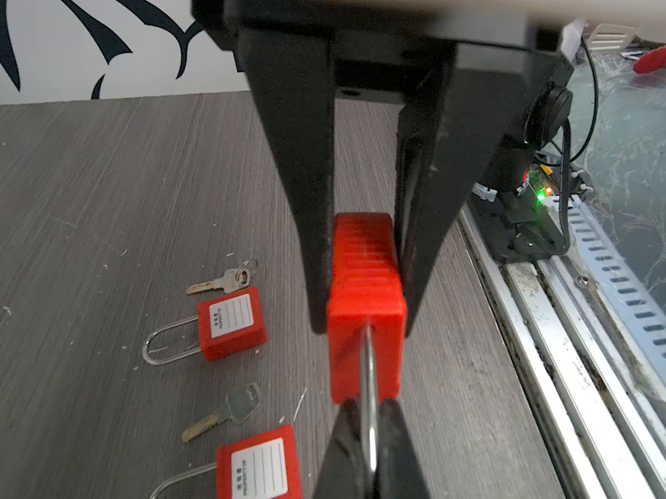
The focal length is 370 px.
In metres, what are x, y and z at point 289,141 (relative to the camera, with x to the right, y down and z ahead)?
(-0.010, -0.024, 0.085)

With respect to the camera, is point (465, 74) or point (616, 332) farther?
point (616, 332)

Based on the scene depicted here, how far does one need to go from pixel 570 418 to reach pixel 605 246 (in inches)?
6.39

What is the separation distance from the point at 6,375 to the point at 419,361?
301mm

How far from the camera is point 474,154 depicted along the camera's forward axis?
0.281ft

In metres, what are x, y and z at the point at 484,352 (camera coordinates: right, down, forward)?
(0.118, 0.073, 0.287)

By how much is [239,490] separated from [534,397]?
20.8cm

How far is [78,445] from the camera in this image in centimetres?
27.0

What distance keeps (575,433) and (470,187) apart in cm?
24.5

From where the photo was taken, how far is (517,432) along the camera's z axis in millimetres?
253

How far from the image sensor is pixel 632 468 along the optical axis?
0.765 feet

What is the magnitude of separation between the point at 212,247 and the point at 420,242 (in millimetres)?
302

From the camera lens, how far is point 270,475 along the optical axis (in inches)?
9.08

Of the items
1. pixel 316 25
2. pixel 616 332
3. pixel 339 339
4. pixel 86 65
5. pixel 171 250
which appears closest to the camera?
pixel 316 25

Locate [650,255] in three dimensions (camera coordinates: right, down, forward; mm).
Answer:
(295, 5, 322)

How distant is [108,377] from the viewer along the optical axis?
297 mm

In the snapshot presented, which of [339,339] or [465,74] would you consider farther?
[339,339]

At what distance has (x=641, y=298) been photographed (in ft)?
0.978

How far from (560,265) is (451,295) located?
10.6 cm

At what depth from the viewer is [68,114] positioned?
527mm

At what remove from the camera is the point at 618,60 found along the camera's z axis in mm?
550

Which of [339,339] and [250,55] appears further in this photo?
[339,339]

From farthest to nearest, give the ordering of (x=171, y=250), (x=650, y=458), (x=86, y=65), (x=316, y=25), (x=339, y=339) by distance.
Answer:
(x=86, y=65) → (x=171, y=250) → (x=650, y=458) → (x=339, y=339) → (x=316, y=25)
